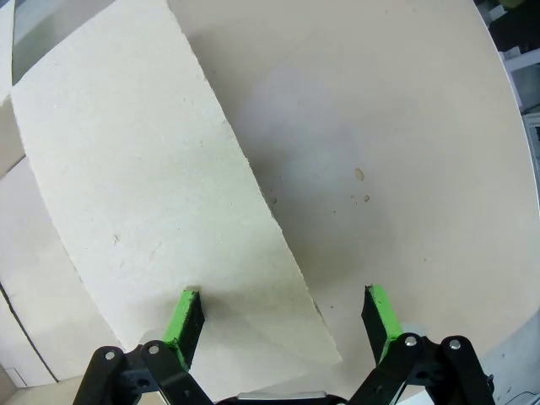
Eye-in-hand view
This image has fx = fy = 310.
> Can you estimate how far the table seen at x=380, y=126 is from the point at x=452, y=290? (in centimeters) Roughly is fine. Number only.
19
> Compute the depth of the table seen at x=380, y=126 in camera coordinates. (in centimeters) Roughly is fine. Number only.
25
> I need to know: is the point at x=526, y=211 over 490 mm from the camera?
no
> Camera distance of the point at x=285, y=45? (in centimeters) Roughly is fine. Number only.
24
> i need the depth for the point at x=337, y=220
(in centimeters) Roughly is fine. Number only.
26
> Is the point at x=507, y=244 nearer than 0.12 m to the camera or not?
no
